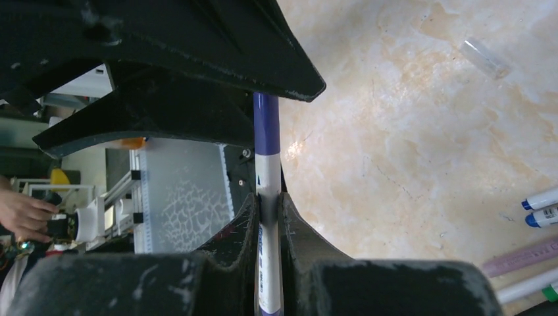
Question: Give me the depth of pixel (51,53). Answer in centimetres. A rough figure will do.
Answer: 8 cm

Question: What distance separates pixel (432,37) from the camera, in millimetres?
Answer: 278 mm

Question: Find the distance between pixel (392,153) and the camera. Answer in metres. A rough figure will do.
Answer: 0.30 m

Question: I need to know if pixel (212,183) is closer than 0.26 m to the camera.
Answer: no

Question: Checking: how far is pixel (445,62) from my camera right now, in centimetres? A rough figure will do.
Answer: 27 cm

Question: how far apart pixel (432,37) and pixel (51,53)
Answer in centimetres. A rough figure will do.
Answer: 31 cm

